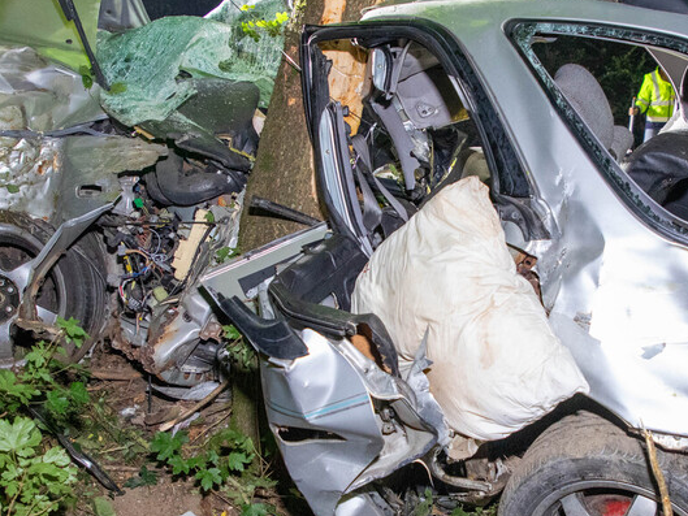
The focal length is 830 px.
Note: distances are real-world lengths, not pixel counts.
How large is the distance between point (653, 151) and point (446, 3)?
102 cm

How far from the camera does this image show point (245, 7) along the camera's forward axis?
531 cm

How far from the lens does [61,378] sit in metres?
4.27

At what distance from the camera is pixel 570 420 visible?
263cm

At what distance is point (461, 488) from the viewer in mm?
2752

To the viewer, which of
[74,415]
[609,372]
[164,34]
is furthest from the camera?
[164,34]

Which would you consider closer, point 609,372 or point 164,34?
point 609,372

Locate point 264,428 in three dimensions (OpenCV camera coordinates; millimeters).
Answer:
(-330, 729, 3646)

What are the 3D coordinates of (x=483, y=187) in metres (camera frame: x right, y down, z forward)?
(0.43, -0.22, 2.50)

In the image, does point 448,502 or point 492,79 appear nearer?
point 492,79

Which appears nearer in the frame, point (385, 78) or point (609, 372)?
point (609, 372)

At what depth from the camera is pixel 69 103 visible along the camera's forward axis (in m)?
4.61

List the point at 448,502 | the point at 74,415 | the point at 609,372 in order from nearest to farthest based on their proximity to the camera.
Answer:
the point at 609,372
the point at 448,502
the point at 74,415

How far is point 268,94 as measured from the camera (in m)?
4.86

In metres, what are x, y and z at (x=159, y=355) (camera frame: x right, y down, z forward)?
(-0.83, 0.44, 3.92)

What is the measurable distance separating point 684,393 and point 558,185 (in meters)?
0.69

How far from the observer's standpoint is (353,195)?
3251 mm

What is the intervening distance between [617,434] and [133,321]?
2.72 metres

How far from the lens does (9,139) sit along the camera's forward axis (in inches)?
173

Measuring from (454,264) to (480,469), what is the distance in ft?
2.56

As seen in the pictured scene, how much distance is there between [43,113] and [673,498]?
3663mm

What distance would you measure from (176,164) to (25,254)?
0.87 metres

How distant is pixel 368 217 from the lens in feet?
11.1
